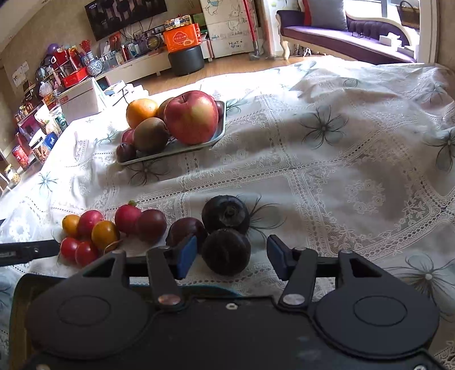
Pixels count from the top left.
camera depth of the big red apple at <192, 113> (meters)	0.255
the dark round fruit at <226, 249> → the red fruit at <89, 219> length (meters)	0.205
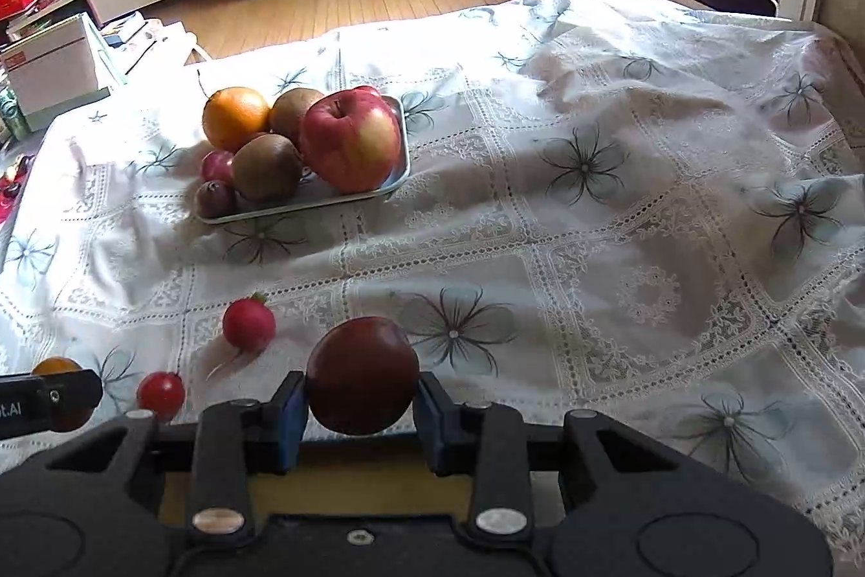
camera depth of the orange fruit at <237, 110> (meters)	0.423
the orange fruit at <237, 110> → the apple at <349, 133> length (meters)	0.147
